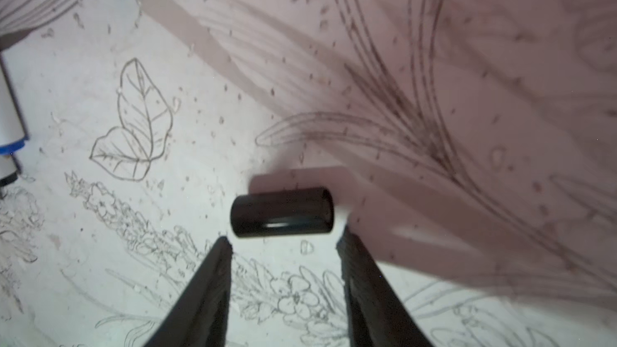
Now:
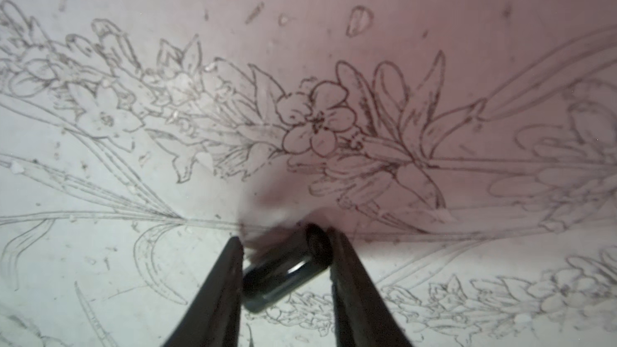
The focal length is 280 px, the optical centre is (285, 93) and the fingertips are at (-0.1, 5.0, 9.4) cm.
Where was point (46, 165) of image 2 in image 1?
[151, 290]
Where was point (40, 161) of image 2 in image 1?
[148, 288]
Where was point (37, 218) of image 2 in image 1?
[145, 320]
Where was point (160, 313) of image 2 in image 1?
out of view
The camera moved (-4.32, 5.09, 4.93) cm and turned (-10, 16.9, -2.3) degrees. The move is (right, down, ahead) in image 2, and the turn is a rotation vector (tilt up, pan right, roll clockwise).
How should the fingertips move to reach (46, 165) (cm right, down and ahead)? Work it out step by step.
In image 1: (151, 290)
Lens distortion: small, but non-square pixels can throw off triangulation
Estimated depth ≈ 9.4 cm
Right of the camera = (x - centre x) × depth / focal length = (46 - 285) × 9.4 / 280 = -8.0 cm
Down from the camera = (y - centre y) × depth / focal length = (165 - 93) × 9.4 / 280 = 2.4 cm
Offset = (right, down, depth) - fingertips = (-8.0, 2.4, 9.4) - (-0.1, 5.0, 9.4) = (-7.9, -2.6, 0.0) cm
Between the fingers? no
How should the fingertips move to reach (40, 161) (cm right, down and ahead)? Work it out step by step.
In image 1: (148, 288)
Lens distortion: small, but non-square pixels can throw off triangulation
Estimated depth ≈ 9.4 cm
Right of the camera ≈ -8.2 cm
Down from the camera ≈ 2.1 cm
Offset = (right, down, depth) - fingertips = (-8.2, 2.1, 9.4) - (-0.1, 5.0, 9.4) = (-8.1, -2.9, 0.0) cm
Between the fingers? no
